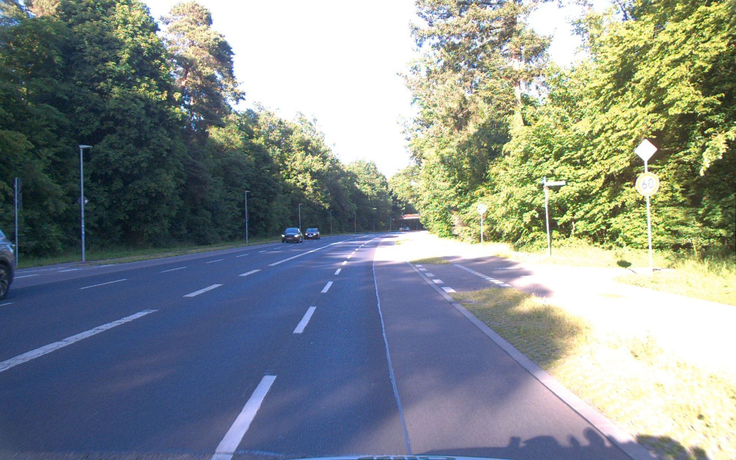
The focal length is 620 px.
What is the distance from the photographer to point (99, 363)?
22.9ft

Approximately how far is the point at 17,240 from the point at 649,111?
25373mm

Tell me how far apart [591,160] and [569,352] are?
21.1 meters

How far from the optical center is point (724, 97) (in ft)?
85.5

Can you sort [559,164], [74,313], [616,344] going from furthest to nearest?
[559,164] > [74,313] > [616,344]

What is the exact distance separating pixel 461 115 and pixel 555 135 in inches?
545

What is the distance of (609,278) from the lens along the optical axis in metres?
17.9

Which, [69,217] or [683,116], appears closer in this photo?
[683,116]

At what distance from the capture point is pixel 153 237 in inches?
1819

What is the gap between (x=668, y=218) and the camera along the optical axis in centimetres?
2754

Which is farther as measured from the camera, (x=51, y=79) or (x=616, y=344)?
(x=51, y=79)

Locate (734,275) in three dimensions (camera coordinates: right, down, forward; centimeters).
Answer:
(890, 115, 1528)

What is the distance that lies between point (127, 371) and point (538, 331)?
18.8 ft

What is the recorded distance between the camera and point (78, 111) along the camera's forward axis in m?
34.9

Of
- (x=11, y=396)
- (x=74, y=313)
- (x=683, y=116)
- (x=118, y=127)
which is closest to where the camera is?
(x=11, y=396)

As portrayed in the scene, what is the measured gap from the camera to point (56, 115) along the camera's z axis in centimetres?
3455

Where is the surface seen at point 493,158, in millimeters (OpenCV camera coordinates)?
(10051, -5438, 51855)

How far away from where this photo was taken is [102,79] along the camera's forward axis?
3540 cm

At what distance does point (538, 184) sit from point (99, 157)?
24537 millimetres

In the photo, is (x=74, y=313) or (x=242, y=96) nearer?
(x=74, y=313)

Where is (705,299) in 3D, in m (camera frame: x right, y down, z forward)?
(6.80, 1.44, 12.71)

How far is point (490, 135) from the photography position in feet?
174

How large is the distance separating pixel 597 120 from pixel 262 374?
22.5 m
